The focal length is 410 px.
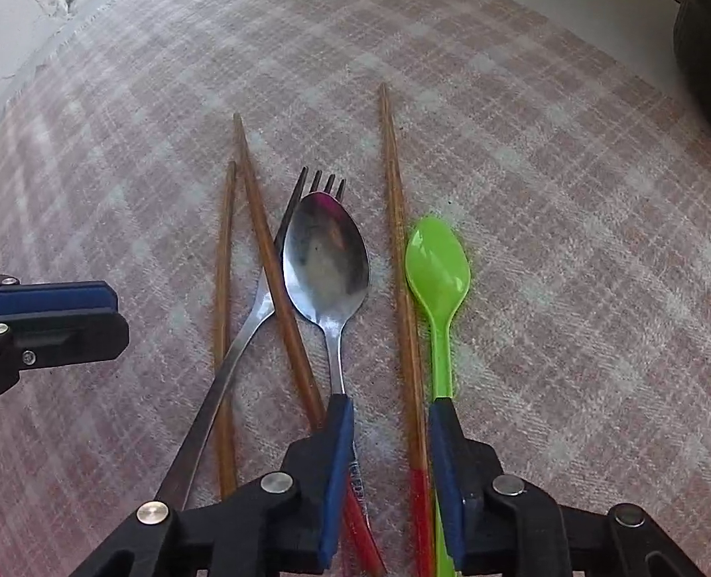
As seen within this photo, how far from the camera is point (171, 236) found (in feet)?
0.612

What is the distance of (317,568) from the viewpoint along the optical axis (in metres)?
0.064

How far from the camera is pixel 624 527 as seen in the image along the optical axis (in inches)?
2.15

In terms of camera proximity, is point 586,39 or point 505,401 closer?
point 505,401

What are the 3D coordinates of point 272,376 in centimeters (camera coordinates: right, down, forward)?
(-3.3, 3.4, 15.5)

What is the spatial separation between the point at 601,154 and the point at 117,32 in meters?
0.410

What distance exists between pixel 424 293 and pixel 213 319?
89mm

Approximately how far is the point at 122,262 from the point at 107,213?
0.039 meters

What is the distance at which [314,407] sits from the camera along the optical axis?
14.3 centimetres

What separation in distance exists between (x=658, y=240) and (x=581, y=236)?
0.039 meters

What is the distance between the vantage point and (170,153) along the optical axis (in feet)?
0.675

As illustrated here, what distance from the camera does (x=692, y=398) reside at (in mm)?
118

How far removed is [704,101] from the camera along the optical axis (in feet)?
0.475

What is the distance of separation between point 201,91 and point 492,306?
20.6 cm

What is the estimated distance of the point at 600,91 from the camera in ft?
0.548

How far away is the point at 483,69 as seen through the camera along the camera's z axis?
181 mm

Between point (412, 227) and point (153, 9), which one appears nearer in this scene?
point (412, 227)

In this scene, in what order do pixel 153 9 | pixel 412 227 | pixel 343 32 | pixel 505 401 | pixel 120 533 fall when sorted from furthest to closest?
pixel 153 9
pixel 343 32
pixel 412 227
pixel 505 401
pixel 120 533

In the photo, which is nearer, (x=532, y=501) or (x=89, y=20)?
(x=532, y=501)

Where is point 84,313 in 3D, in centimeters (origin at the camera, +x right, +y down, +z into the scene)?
(-9.5, 0.8, 12.0)

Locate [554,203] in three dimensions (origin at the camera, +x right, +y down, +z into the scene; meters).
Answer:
(0.082, -0.036, 0.154)

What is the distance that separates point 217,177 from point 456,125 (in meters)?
0.118

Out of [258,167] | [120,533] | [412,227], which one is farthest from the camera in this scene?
[258,167]
